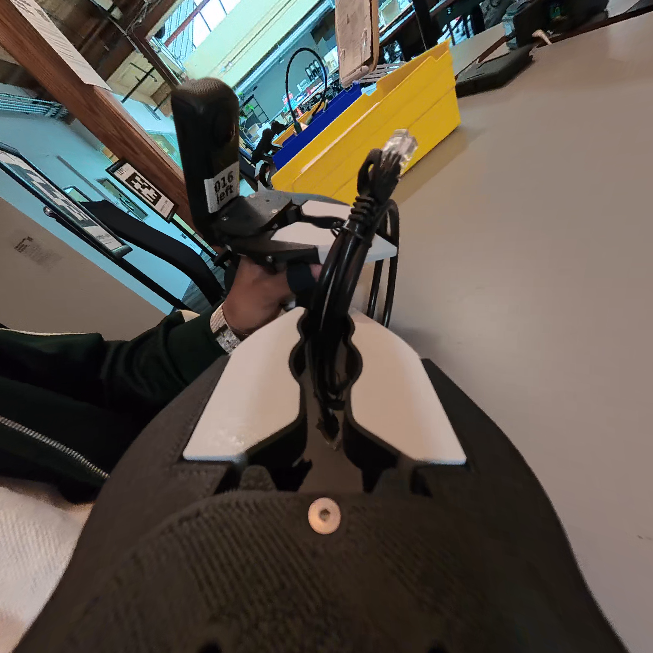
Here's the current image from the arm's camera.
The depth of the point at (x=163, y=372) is 32.3cm.
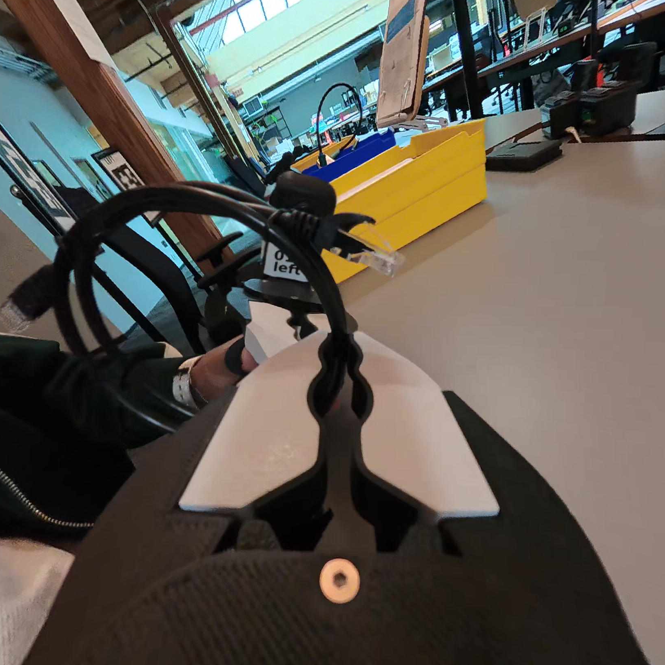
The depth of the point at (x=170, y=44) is 485.9cm.
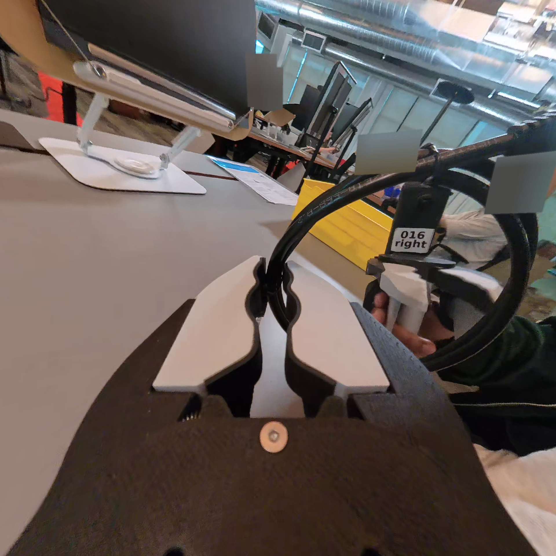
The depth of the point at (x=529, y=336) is 32.8cm.
